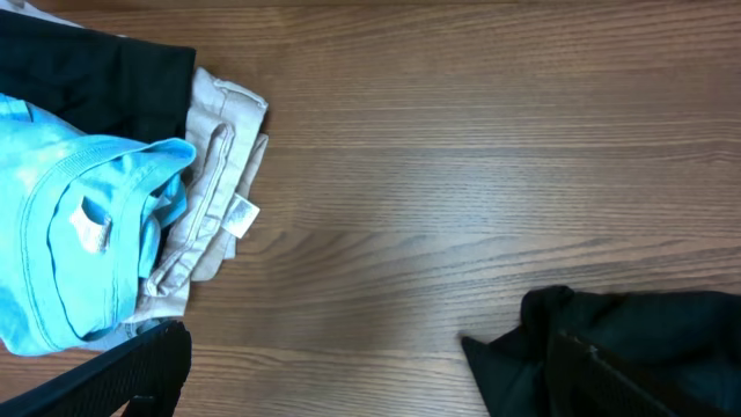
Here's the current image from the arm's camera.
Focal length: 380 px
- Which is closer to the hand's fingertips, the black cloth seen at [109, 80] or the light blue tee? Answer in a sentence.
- Closer one's the light blue tee.
